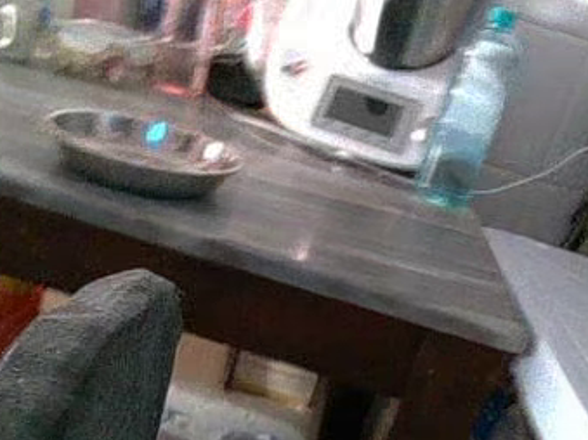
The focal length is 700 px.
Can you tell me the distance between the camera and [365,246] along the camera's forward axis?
589 millimetres

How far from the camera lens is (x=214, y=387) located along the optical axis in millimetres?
1075

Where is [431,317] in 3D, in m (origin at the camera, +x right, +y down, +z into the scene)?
(0.101, 0.071, 0.506)

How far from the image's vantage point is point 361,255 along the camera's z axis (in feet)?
1.86

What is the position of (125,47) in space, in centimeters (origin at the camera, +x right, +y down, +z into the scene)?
(-21.3, -22.0, 91.9)

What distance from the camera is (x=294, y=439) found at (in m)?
1.04

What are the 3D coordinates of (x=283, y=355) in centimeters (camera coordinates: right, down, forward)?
(-0.8, 10.6, 54.5)

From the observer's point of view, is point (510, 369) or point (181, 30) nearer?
point (510, 369)

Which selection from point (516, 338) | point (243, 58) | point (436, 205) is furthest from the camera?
point (243, 58)

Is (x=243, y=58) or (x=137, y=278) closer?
(x=137, y=278)

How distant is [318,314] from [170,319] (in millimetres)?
427

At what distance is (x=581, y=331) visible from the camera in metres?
0.54

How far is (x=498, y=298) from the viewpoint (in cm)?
55.9

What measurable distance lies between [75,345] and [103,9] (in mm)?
1172

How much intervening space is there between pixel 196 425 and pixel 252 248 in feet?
2.04

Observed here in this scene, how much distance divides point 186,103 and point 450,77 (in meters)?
0.36

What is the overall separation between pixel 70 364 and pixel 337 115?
0.84m

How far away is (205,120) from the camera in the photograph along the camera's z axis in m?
0.91

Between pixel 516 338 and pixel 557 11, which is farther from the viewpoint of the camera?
pixel 557 11

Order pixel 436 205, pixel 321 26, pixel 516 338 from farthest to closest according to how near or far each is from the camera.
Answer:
pixel 321 26
pixel 436 205
pixel 516 338

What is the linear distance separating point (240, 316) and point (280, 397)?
0.62 metres

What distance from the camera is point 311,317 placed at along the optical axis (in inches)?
20.58

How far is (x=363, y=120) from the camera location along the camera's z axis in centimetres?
89.6
